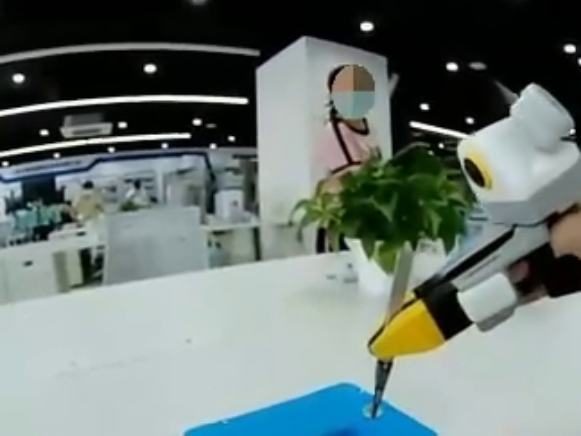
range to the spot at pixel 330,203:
0.8 meters.
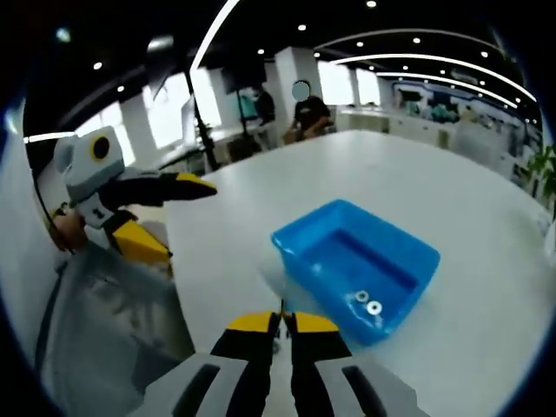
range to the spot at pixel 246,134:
1.8 meters.
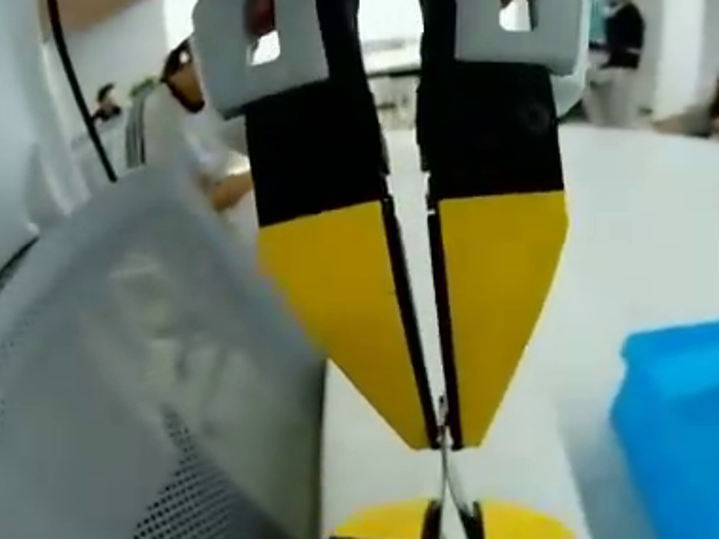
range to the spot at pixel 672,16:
2.2 meters.
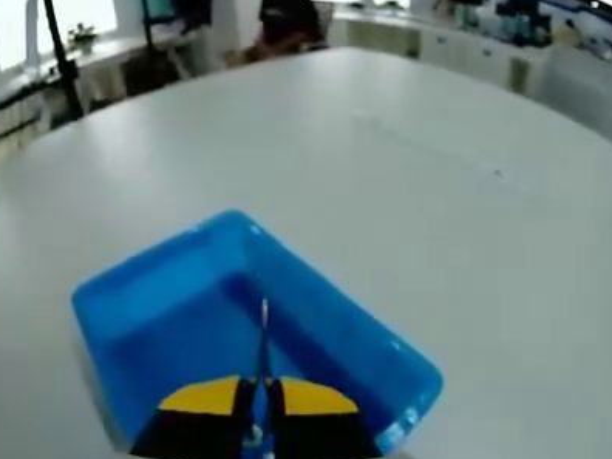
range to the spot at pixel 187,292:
0.2 meters.
